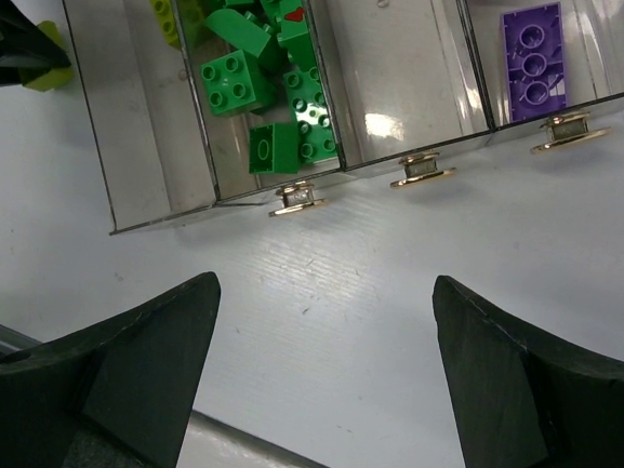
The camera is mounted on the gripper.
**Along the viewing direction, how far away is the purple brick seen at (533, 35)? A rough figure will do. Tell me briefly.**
Its depth is about 24 cm.

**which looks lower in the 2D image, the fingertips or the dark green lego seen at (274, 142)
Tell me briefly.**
The fingertips are lower in the 2D image.

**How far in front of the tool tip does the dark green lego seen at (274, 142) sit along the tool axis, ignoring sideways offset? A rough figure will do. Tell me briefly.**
13 cm ahead.

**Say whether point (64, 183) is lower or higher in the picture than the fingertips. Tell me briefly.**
Point (64, 183) is higher in the picture.

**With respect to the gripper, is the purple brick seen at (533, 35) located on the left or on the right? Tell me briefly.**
I'd say right.

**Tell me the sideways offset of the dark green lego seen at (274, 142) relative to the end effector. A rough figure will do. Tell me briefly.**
Should be 4 cm to the left.

